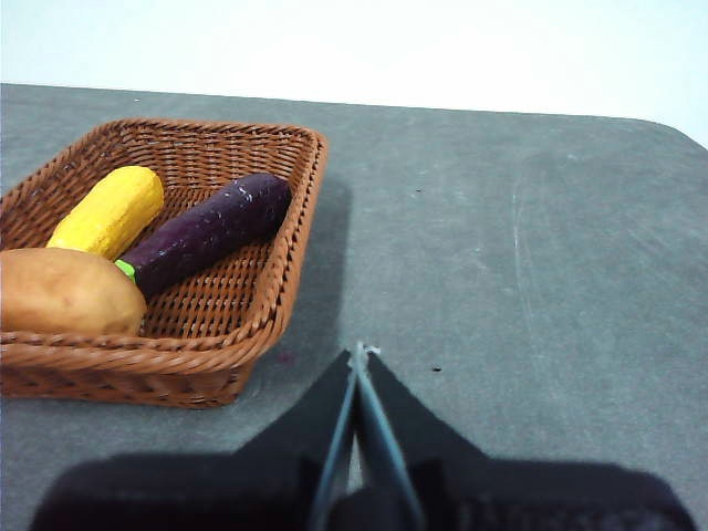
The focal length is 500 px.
What's the camera depth reading for the orange-brown potato @ (62, 294)?
a. 0.933 meters
b. 0.465 meters
c. 0.232 meters
c. 0.232 meters
Does the basket @ (238, 336) fall at a range of less than 0.3 meters from the camera?
a. No
b. Yes
b. Yes
How far away does the purple eggplant @ (210, 231) sit from the point where this was shot?
a. 0.212 meters
b. 0.514 meters
c. 0.330 meters
d. 0.136 meters
c. 0.330 meters
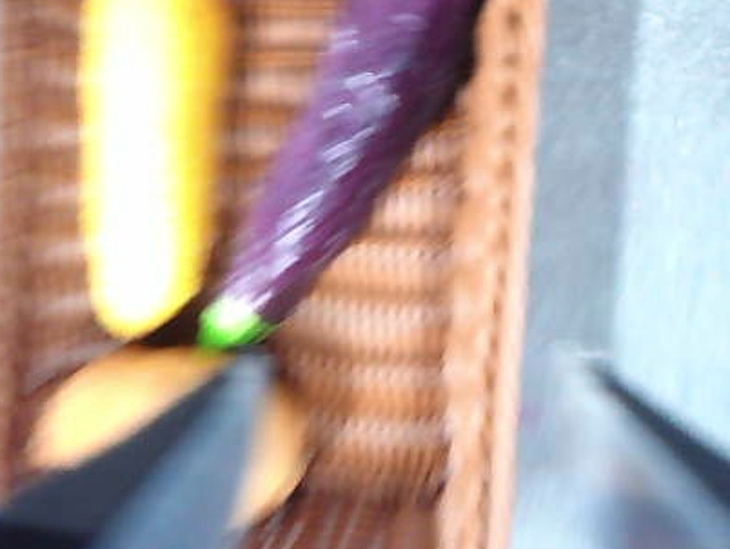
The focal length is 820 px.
What's the camera depth reading for the basket @ (500, 140)?
a. 0.335 meters
b. 0.232 meters
c. 0.695 meters
d. 0.482 meters
b. 0.232 meters
Does the spot at (425, 482) fall at a range of less than 0.2 meters from the camera?
a. Yes
b. No
b. No
How far away does the spot at (71, 142) sit from the point where this was shot?
a. 0.643 meters
b. 0.312 meters
c. 1.323 meters
b. 0.312 meters
